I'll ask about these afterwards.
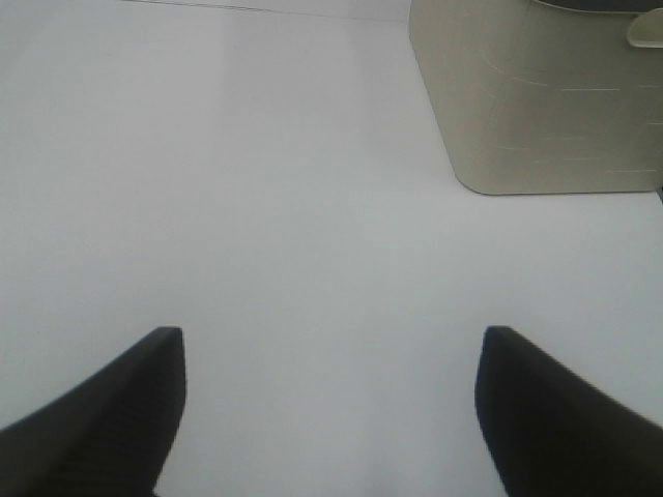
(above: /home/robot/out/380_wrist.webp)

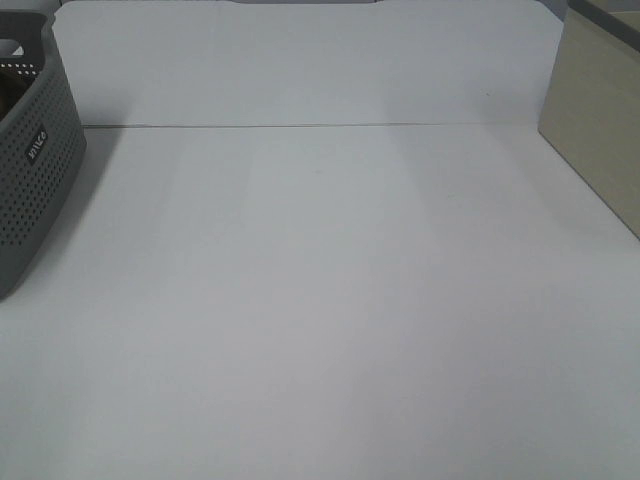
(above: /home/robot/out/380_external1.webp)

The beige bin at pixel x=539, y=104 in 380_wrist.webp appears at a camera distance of thirty-nine centimetres.
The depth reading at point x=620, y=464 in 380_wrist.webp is seven centimetres.
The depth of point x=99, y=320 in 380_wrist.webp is thirty-eight centimetres.
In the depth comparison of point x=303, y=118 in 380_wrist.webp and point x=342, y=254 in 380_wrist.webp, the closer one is point x=342, y=254 in 380_wrist.webp.
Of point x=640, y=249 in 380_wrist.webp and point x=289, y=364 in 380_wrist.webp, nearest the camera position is point x=289, y=364 in 380_wrist.webp.
